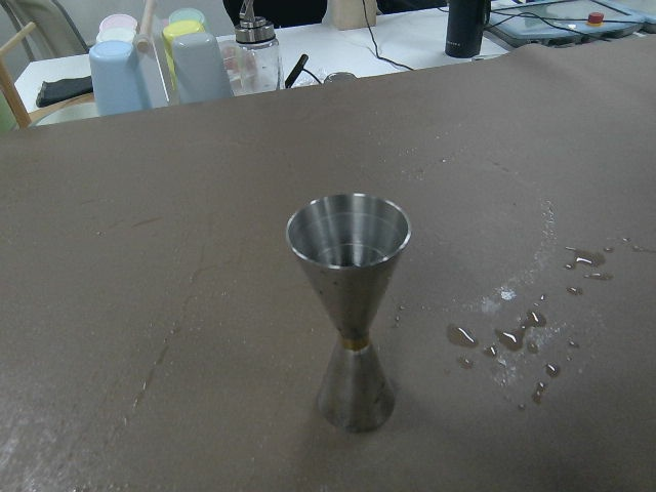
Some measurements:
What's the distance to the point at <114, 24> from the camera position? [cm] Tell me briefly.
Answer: I'd say 66.7 cm.
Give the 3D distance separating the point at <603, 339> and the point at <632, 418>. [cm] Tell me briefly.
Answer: Best guess: 5.2 cm.
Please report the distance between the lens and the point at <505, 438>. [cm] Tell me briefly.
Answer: Depth: 24.3 cm.
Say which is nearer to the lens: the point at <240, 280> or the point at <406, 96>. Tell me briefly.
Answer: It's the point at <240, 280>.
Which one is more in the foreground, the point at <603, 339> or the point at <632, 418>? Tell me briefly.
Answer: The point at <632, 418> sits closer.
